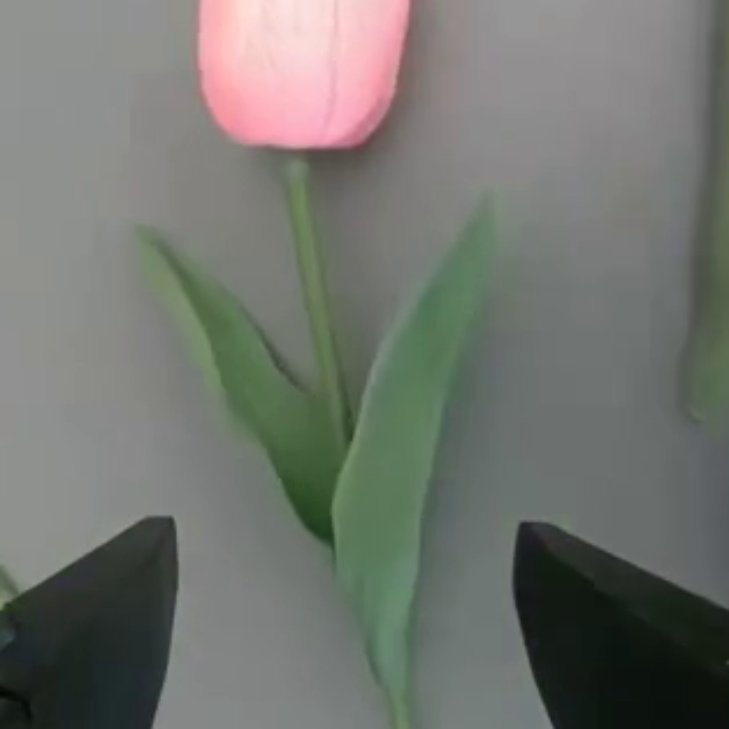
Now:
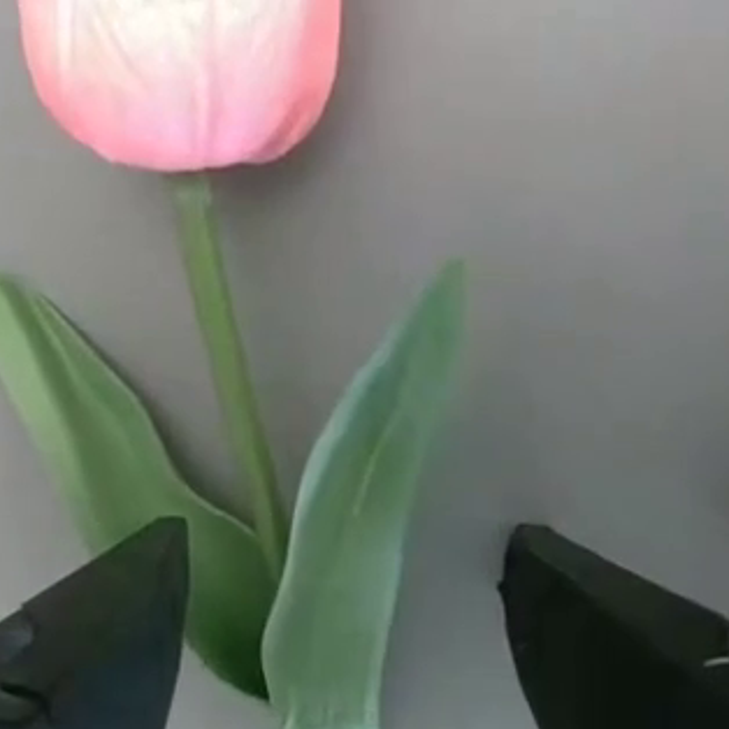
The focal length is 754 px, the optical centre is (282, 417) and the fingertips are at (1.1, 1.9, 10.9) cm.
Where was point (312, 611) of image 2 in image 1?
[371, 475]
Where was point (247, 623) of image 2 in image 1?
[321, 482]
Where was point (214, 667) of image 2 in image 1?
[295, 510]
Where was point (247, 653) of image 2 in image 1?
[319, 505]
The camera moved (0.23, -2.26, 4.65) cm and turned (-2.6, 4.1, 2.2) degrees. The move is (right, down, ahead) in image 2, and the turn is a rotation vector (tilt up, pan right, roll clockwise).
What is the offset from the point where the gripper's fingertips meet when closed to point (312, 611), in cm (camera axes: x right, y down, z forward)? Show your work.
Same point in image 1: (371, 475)
Lens distortion: small
Corrected for the turn = (371, 475) rotated by (2.6, -4.1, -2.2) degrees = (318, 438)
Parallax in y = 438 - 611 = -173 px
Pixels from centre = 438 - 417 = 21 px
Depth = (focal length * move down - pixels from centre * move ahead) / parallax = (754 * (-2.26) - 21 * 4.65) / (-173) = (-1704.04 - 97.65) / (-173) = -1801.69 / (-173) = 10.4 cm
Right of the camera = (x - centre x) * depth / focal length = (312 - 282) * 10.4 / 754 = 0.4 cm
Down from the camera = (y - centre y) * depth / focal length = (611 - 417) * 10.4 / 754 = 2.7 cm
Offset = (right, down, depth) - fingertips = (0.4, 2.7, 10.4) - (1.1, 1.9, 10.9) = (-0.7, 0.8, -0.5) cm
Would the fingertips close on that exact spot? yes
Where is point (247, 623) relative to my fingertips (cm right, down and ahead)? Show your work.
Same point in image 1: (321, 482)
Lens distortion: small
Corrected for the turn = (321, 482) rotated by (2.6, -4.1, -2.2) degrees = (269, 447)
Parallax in y = 447 - 623 = -176 px
Pixels from centre = 447 - 417 = 30 px
Depth = (focal length * move down - pixels from centre * move ahead) / parallax = (754 * (-2.26) - 30 * 4.65) / (-176) = (-1704.04 - 139.5) / (-176) = -1843.54 / (-176) = 10.5 cm
Right of the camera = (x - centre x) * depth / focal length = (247 - 282) * 10.5 / 754 = -0.5 cm
Down from the camera = (y - centre y) * depth / focal length = (623 - 417) * 10.5 / 754 = 2.9 cm
Offset = (right, down, depth) - fingertips = (-0.5, 2.9, 10.5) - (1.1, 1.9, 10.9) = (-1.6, 1.0, -0.4) cm
Would the fingertips close on that exact spot? yes
